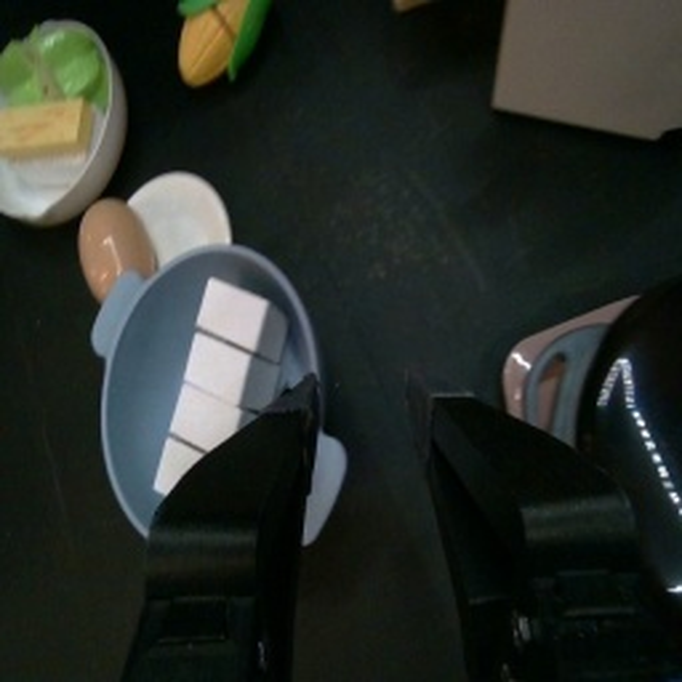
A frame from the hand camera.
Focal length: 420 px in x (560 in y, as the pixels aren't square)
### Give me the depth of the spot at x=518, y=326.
around 24.7 cm

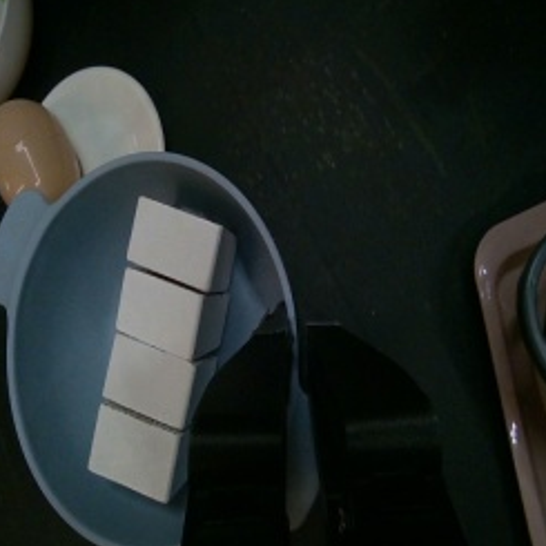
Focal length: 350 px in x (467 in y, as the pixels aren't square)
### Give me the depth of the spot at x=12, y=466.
around 23.8 cm

